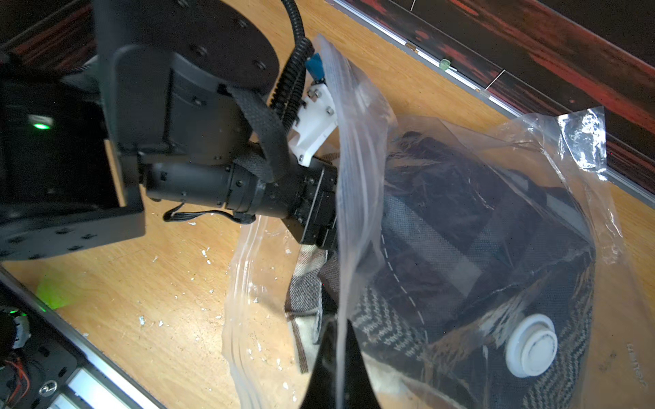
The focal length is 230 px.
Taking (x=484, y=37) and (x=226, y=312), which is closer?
(x=226, y=312)

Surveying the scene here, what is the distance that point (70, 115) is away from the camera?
0.12 metres

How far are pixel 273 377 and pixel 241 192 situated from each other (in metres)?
0.27

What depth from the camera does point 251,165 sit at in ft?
0.52

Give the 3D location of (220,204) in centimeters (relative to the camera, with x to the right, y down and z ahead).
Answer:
(-8.1, 0.1, 17.0)

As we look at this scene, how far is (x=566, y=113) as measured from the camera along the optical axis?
451 millimetres

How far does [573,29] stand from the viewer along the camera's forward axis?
0.36 meters

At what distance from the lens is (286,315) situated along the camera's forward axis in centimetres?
33.2

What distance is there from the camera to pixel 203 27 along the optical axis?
10.5 centimetres

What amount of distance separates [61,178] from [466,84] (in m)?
0.64

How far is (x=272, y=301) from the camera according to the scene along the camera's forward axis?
337 mm

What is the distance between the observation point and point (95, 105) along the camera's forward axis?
0.13 m

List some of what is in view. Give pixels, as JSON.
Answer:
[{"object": "white valve", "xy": [531, 349]}]

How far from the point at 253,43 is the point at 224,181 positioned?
8.2 centimetres

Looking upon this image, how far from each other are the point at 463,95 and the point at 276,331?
1.797 feet

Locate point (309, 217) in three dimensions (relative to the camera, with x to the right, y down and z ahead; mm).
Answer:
(-17, 11, 200)

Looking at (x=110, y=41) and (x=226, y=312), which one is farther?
(x=226, y=312)

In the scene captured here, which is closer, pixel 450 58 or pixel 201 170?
pixel 201 170
